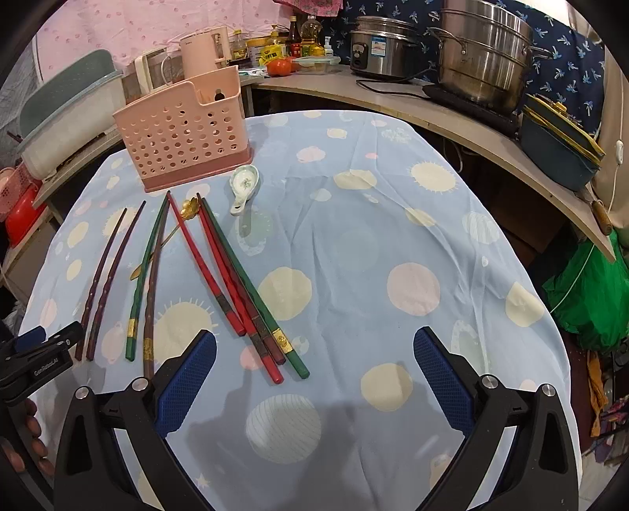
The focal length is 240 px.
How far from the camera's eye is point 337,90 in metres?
0.519

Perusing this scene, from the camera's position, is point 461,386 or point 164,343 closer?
point 461,386

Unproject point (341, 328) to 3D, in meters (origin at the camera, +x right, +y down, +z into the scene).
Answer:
(0.018, 0.047, 0.173)

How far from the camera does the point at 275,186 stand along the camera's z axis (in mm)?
279

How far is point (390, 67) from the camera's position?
59.9 centimetres

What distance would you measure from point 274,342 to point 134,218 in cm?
27.3

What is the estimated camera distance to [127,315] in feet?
0.588

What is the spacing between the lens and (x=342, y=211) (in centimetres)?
24.0

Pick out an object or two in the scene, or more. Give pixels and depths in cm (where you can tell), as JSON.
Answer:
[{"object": "tall stainless steel steamer pot", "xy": [484, 55]}, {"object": "dark blue lidded casserole", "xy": [558, 144]}, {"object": "red tomato", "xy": [280, 67], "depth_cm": 66.2}, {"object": "curved wooden bench", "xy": [452, 114], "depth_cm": 45.1}, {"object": "pale pink electric kettle", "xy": [203, 53]}, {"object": "steel rice cooker", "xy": [383, 49]}]

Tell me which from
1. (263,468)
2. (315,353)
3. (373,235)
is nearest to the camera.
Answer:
(263,468)

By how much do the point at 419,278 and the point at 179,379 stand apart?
185 mm

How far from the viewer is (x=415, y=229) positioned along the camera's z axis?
215 millimetres

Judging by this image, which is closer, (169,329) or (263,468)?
(263,468)

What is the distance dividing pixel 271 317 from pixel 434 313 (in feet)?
0.418

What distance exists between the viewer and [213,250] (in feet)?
0.724

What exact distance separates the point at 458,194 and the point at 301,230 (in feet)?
0.657

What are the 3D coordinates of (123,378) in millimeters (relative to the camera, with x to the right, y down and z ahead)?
(-162, 96, 140)

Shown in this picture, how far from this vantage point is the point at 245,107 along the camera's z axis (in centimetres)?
70.5
